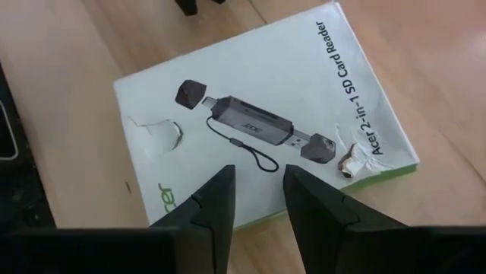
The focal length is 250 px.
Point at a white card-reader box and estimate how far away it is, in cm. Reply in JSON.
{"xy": [258, 100], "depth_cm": 11.3}
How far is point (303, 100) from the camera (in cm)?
11.1
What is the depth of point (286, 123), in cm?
11.0
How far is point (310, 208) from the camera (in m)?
0.080
